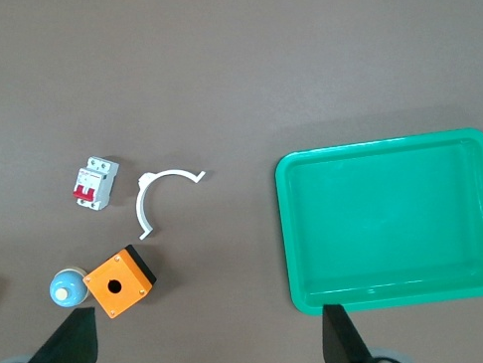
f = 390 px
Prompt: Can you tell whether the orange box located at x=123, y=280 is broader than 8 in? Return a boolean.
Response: False

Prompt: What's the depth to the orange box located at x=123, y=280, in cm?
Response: 58.7

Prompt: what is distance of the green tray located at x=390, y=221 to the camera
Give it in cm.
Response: 62.1

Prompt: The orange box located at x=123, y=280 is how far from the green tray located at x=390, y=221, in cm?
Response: 43.2

